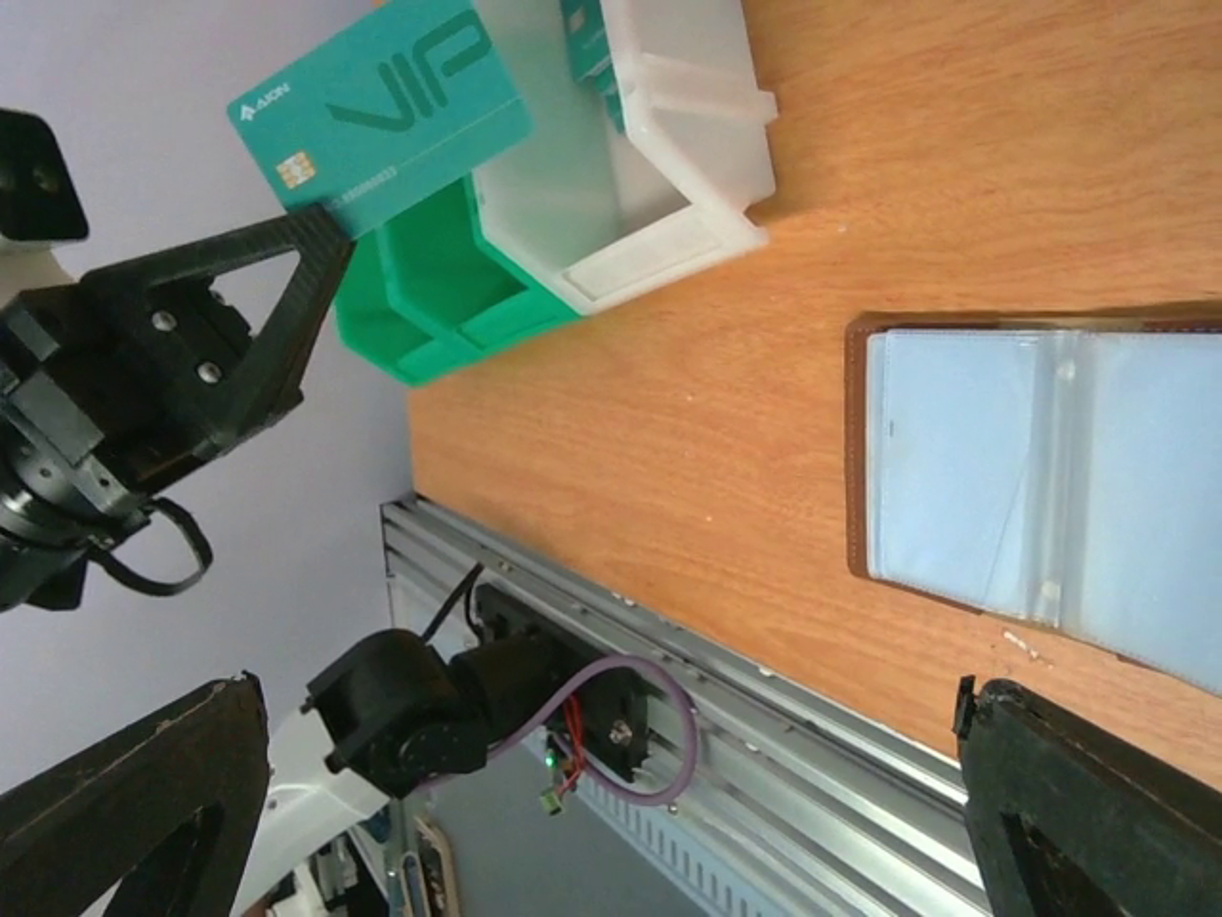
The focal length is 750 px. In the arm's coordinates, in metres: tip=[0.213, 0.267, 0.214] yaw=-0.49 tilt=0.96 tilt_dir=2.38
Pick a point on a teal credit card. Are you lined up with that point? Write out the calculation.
Teal credit card: pixel (396, 106)
Where the gripper would land if lowered straight down: (1168, 487)
Gap right in the image ≈ -0.170 m
Gap up in the image ≈ 0.106 m
Image right, in the arm's axes = (cos(yaw), sin(yaw)) = (cos(-0.49), sin(-0.49)) = (0.882, -0.471)
Image up, in the arm's axes = (-sin(yaw), cos(yaw)) = (0.471, 0.882)
Move = gap right × image right + gap up × image up = -0.170 × (0.882, -0.471) + 0.106 × (0.471, 0.882) = (-0.100, 0.174) m
Target = tip + move = (0.213, 0.267) + (-0.100, 0.174) = (0.113, 0.441) m
Distance to move = √((-0.100)² + 0.174²) = 0.201 m
Lined up (within 0.02 m)? 0.201 ≥ 0.02, so no
